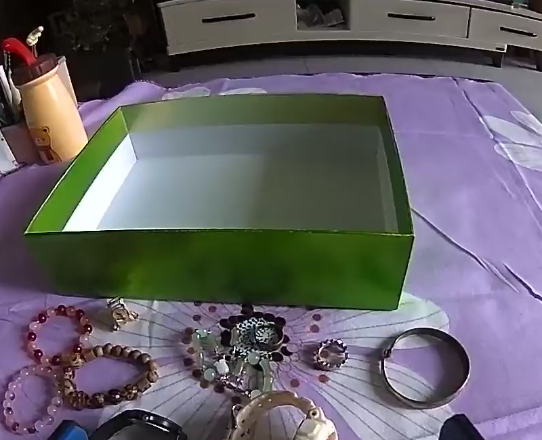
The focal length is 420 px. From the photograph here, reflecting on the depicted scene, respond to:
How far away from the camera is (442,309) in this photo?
0.284m

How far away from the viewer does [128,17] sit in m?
1.782

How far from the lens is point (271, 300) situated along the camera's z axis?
0.294m

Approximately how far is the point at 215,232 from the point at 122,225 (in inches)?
6.49

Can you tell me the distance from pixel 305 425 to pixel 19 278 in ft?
0.996

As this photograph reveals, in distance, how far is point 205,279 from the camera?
28.5cm

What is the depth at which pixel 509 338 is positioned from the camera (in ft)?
0.849

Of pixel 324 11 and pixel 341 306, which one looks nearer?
pixel 341 306

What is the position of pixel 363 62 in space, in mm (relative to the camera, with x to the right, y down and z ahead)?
(429, -761, 1854)

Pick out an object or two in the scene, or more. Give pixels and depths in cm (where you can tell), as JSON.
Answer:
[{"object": "metal bangle", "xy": [425, 367]}, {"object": "ring", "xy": [332, 353]}, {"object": "empty green box", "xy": [219, 265], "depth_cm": 27.4}]

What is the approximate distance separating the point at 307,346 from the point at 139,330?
0.408 ft

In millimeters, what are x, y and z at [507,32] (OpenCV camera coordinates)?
(1191, -1033, 1749)

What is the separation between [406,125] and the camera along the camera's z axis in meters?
0.491

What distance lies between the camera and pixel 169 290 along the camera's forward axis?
11.77 inches

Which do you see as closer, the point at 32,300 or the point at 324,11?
the point at 32,300

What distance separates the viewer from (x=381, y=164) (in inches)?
15.33

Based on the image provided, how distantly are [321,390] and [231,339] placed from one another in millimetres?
71

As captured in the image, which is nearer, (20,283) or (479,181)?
(20,283)
